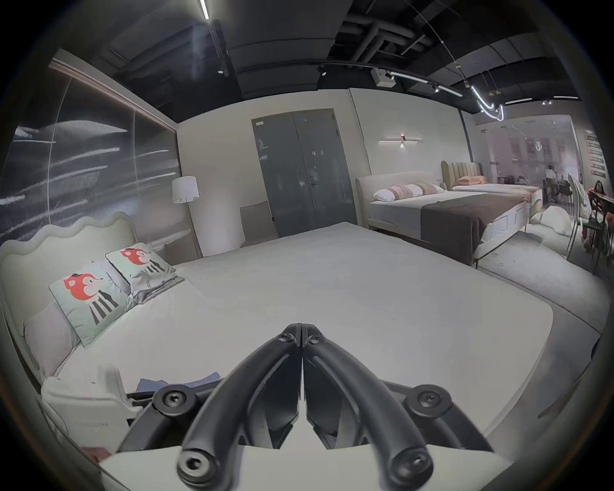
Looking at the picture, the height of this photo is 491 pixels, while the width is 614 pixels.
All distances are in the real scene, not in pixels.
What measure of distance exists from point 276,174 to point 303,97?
5.027 ft

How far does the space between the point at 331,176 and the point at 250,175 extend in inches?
52.33

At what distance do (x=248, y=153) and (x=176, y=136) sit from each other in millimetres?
1458

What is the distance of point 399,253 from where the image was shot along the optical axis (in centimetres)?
65.8

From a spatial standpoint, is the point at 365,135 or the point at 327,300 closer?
the point at 327,300

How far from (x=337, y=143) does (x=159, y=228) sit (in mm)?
2981

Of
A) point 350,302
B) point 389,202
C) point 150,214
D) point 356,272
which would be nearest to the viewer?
point 350,302

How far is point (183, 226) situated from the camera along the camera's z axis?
2340 millimetres

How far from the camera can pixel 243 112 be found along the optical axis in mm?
2394

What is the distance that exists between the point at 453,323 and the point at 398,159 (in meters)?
3.59

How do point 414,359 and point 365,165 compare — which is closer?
point 414,359

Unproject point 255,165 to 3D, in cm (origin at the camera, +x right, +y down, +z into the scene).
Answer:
(-83.1, -130.2, 266.1)

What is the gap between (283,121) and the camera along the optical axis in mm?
2552

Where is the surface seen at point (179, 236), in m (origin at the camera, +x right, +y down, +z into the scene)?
(-1.821, -0.145, 2.192)

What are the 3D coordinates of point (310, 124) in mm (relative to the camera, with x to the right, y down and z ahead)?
(65, -2070, 2632)

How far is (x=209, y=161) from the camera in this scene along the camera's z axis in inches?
98.69

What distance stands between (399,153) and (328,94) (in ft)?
5.74

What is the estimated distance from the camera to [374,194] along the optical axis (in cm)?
278.9

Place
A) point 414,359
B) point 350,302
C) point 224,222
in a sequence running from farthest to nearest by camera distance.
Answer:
point 224,222 → point 350,302 → point 414,359

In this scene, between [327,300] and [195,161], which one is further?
[195,161]

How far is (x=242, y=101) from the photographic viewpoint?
233.5 centimetres

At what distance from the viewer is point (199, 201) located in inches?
103.09

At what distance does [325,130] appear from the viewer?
2.69 m
